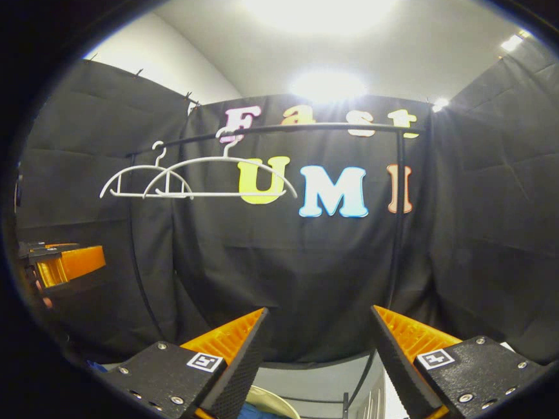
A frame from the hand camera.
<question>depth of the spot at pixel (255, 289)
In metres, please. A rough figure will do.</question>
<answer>1.02 metres</answer>
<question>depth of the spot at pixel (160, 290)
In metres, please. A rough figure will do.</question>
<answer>1.00 metres</answer>
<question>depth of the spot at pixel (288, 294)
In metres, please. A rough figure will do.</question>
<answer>0.99 metres</answer>
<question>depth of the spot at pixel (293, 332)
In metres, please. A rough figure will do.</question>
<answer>0.98 metres</answer>
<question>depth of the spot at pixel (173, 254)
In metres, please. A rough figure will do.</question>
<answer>1.16 metres</answer>
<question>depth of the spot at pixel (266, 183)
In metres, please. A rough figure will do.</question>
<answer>1.14 metres</answer>
